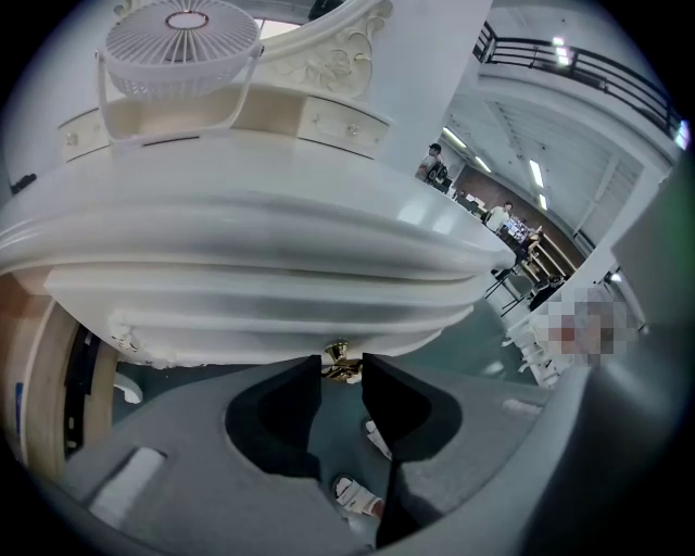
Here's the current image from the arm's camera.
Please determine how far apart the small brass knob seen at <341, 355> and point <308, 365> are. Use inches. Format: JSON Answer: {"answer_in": 1.1}
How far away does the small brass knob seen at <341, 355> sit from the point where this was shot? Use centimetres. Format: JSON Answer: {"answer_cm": 10.2}
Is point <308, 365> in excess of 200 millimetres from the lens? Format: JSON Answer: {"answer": false}
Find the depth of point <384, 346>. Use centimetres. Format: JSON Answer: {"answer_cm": 11.3}
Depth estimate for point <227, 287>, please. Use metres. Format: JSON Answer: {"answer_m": 0.067}
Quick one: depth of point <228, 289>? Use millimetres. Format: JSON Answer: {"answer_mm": 67}
